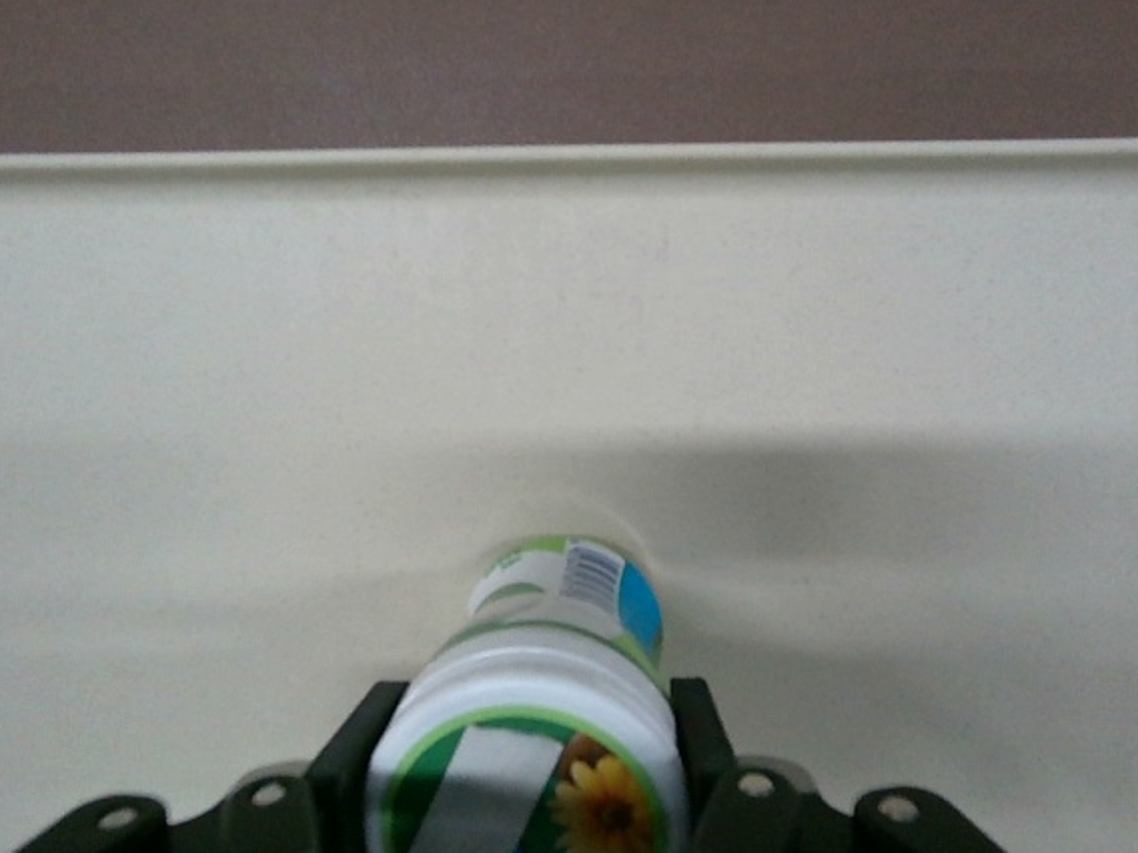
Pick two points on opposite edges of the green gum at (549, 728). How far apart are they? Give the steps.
Physical size ≈ 4.6 cm
Endpoints: (385, 728), (676, 728)
Size in the image = 676 - 385 = 291 px
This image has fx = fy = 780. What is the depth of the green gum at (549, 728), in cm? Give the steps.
Depth = focal length × physical size / size in the image = 780 × 4.6 / 291 = 12.3 cm
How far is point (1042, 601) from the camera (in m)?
0.20
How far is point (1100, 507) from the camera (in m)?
0.20
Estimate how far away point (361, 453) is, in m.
0.20
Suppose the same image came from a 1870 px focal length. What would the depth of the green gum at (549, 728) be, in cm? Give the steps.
Depth = focal length × physical size / size in the image = 1870 × 4.6 / 291 = 29.6 cm
